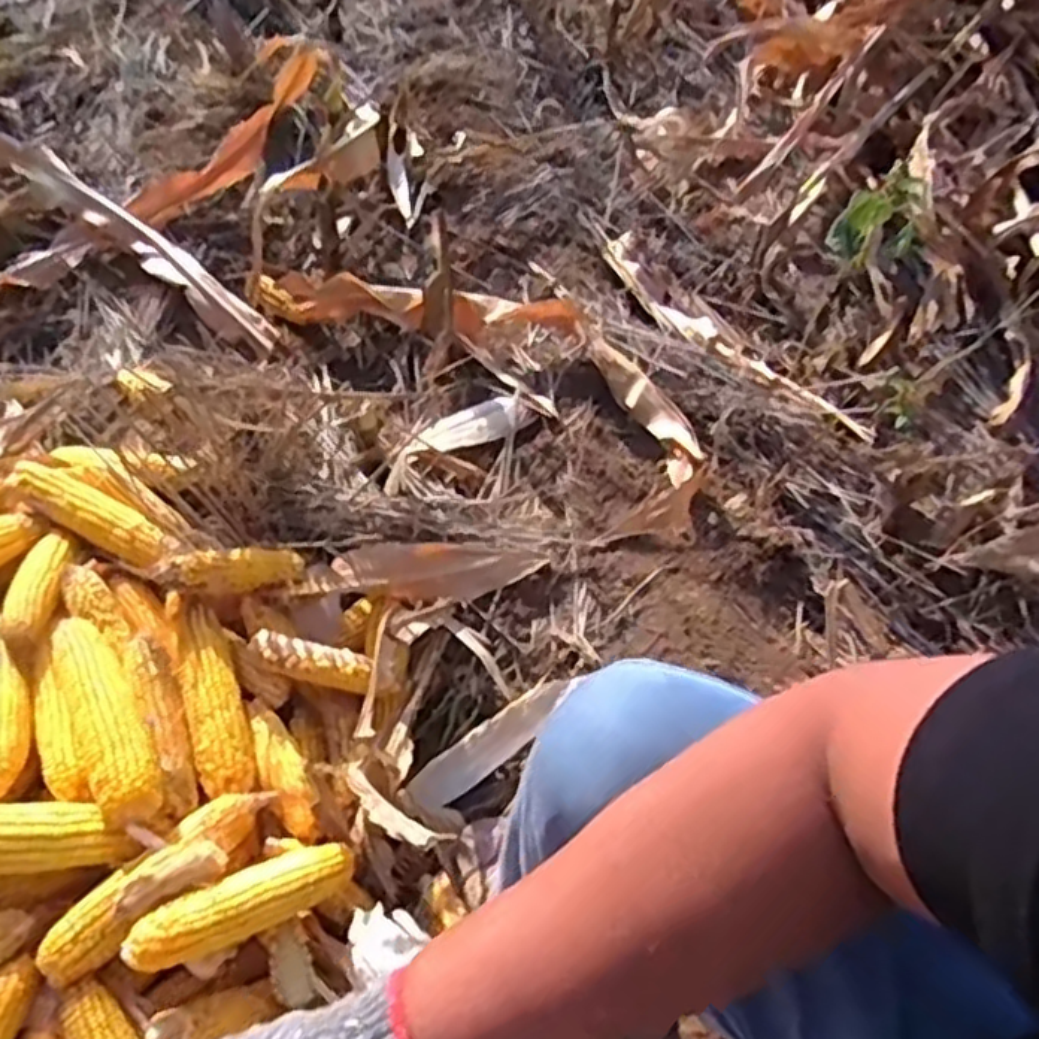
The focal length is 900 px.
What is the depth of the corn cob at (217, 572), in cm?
93.6
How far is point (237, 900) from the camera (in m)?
0.722
